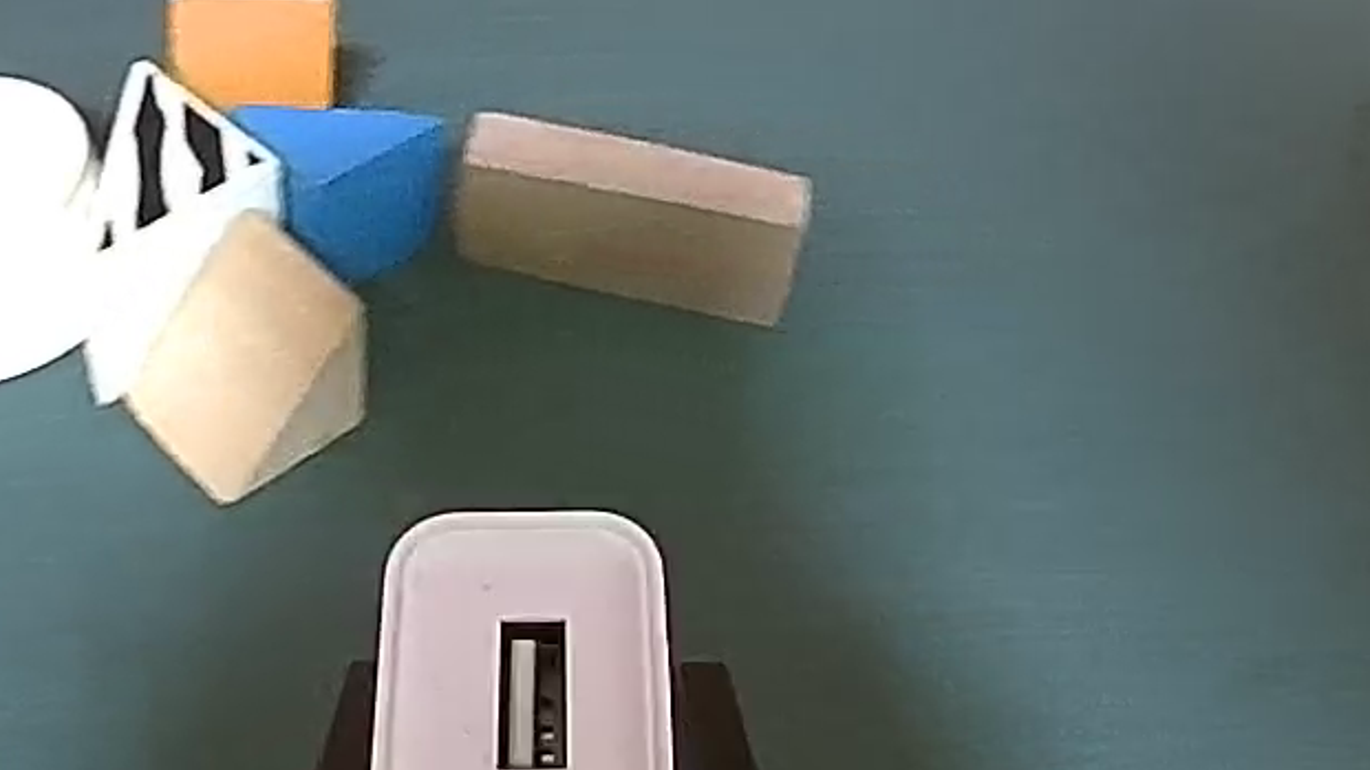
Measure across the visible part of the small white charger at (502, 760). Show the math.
Actual size ≈ 2.1 cm
Edge pixels: (371, 760), (671, 760)
Size in pixels = 671 - 371 = 300 px
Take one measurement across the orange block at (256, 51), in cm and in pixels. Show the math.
Actual size ≈ 3.2 cm
Edge pixels: (164, 51), (340, 51)
Size in pixels = 340 - 164 = 176 px
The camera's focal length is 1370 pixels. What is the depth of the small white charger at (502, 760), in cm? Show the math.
Distance from the camera = focal length · actual size / size in pixels = 1370 · 2.1 / 300 = 9.6 cm
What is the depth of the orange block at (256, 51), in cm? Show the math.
Distance from the camera = focal length · actual size / size in pixels = 1370 · 3.2 / 176 = 24.9 cm
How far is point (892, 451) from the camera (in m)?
0.228
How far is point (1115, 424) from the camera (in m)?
0.238
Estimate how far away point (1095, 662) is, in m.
0.202
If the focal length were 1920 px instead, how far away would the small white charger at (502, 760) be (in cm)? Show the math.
Distance from the camera = focal length · actual size / size in pixels = 1920 · 2.1 / 300 = 13.4 cm
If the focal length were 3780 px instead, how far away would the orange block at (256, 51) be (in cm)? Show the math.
Distance from the camera = focal length · actual size / size in pixels = 3780 · 3.2 / 176 = 68.7 cm
